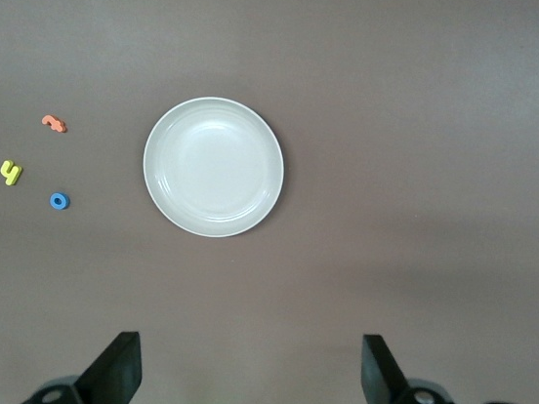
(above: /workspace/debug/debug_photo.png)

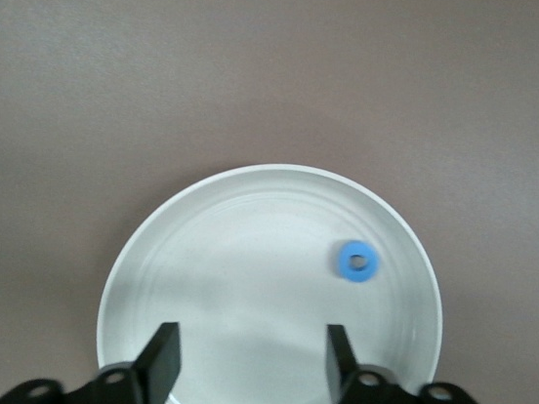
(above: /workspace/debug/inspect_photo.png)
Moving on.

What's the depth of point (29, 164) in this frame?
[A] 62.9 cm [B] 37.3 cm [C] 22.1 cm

C

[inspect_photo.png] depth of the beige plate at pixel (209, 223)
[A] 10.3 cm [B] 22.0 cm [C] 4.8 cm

B

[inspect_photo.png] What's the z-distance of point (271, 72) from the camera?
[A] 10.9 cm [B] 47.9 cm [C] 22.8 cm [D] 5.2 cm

C

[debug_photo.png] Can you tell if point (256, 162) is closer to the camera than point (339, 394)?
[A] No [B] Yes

B

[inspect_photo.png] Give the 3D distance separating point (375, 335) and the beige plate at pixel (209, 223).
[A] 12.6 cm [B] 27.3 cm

A

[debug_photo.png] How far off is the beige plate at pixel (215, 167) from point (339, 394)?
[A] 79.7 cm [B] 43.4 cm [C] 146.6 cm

B

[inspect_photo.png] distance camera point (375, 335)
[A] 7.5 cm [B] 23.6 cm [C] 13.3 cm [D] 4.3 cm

B

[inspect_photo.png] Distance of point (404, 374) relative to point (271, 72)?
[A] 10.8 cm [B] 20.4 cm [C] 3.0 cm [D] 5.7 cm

B

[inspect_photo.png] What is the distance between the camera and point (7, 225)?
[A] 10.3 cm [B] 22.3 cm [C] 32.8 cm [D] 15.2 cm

B

